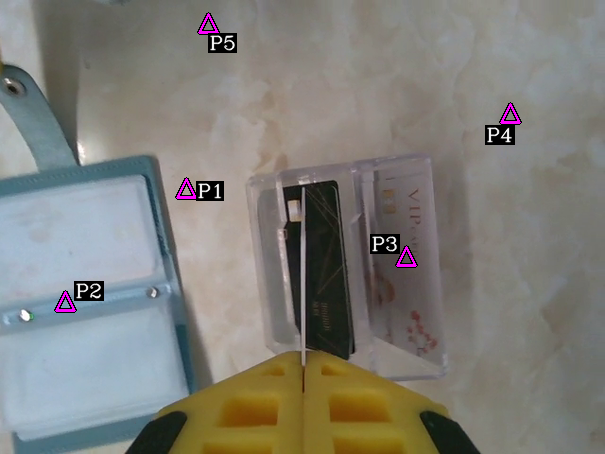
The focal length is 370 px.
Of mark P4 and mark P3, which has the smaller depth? Mark P3 is closer.
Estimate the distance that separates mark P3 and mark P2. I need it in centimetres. Roughly 19 centimetres.
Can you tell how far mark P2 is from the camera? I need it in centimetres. The camera is 21 centimetres from mark P2.
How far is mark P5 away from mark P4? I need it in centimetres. 19 centimetres or so.
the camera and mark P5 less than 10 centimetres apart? no
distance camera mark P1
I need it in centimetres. Its depth is about 21 centimetres.
